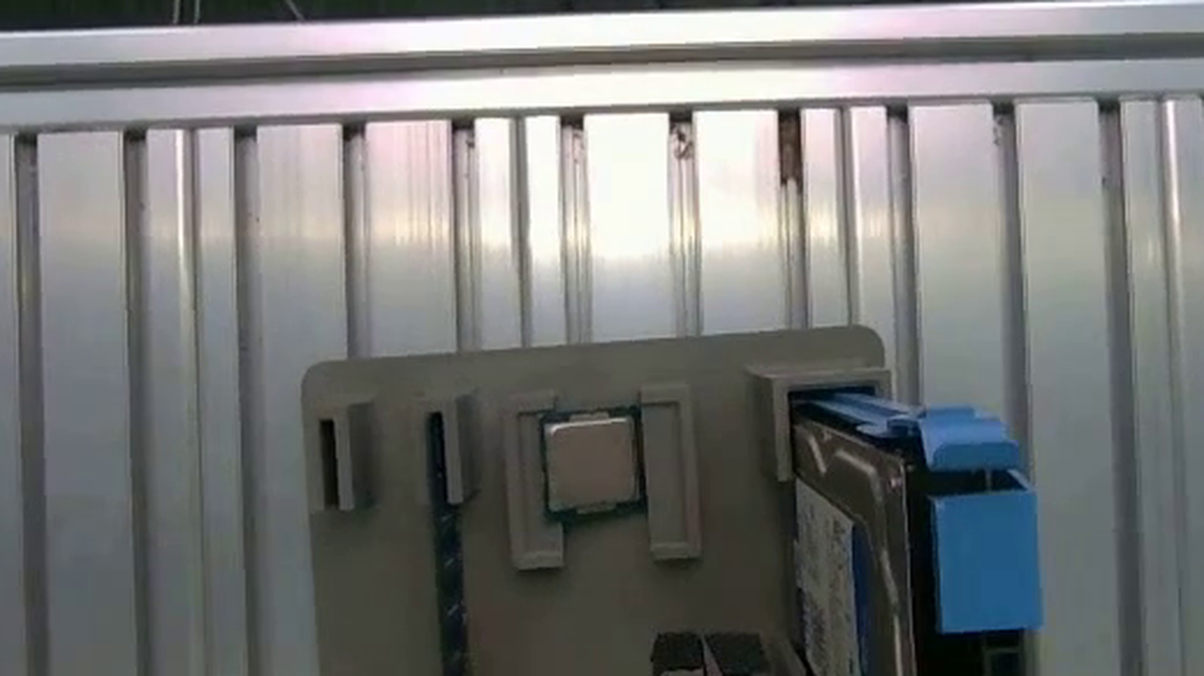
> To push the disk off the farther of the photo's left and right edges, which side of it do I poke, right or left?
Right
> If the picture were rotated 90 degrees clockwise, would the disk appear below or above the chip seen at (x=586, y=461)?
Below
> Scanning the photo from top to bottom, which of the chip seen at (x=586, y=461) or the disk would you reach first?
The chip
